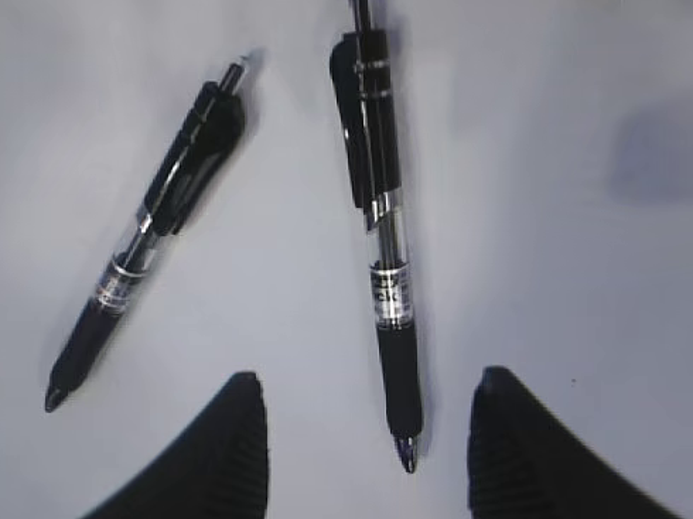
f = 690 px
From the viewpoint of this photo, the spot at pixel (666, 395) is 20.2 cm away.
Of the spot at pixel (58, 51) and the spot at pixel (303, 467), the more distant from the viewpoint is the spot at pixel (303, 467).
From the lens, the spot at pixel (572, 468) is about 8.4 cm away.
The spot at pixel (480, 202) is at a depth of 19.4 cm.
The spot at pixel (368, 289) and the spot at pixel (572, 468) are 13.3 cm apart.
The camera's distance to the spot at pixel (368, 289) comes out to 21.4 cm.
The estimated depth of the spot at pixel (504, 79) from the camera is 18.1 cm.
The vector from the spot at pixel (303, 467) to the spot at pixel (480, 202) has a length of 11.7 cm.
